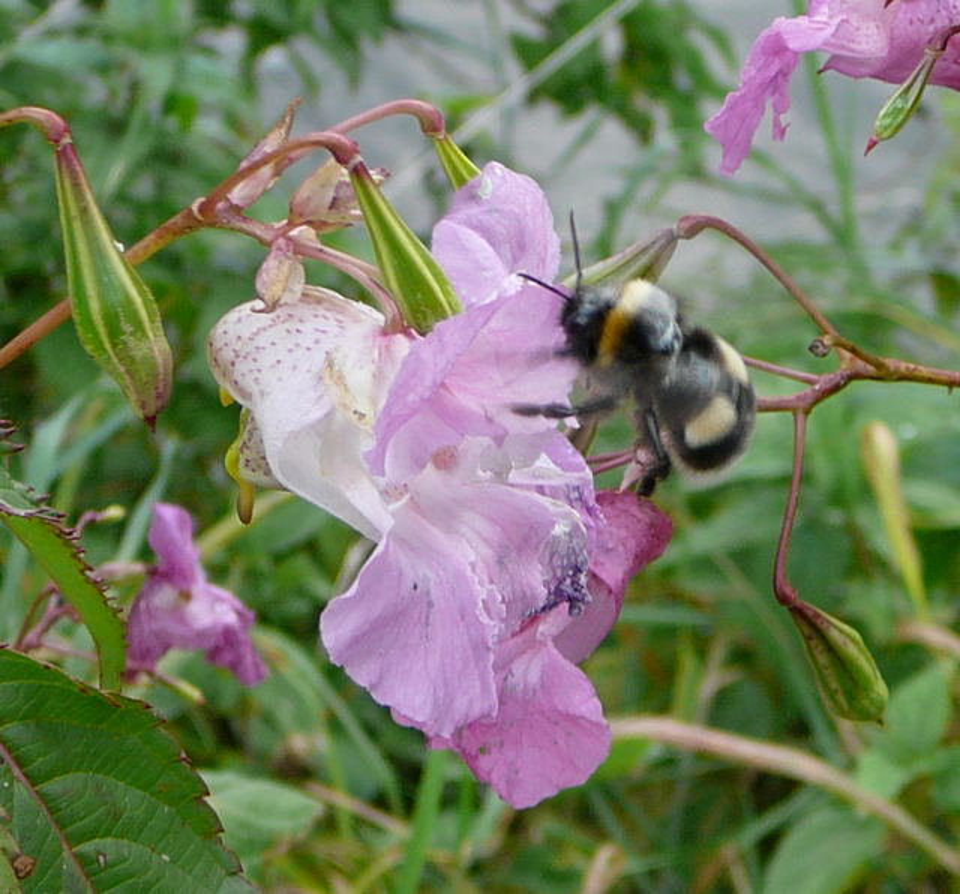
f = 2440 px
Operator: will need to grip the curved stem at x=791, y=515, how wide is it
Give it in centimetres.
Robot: 0.1 centimeters.
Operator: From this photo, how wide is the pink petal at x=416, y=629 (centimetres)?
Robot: 1.4 centimeters.
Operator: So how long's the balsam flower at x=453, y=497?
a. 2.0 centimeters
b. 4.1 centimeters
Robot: b. 4.1 centimeters
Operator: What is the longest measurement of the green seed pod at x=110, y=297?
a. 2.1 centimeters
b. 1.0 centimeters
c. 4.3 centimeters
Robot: a. 2.1 centimeters
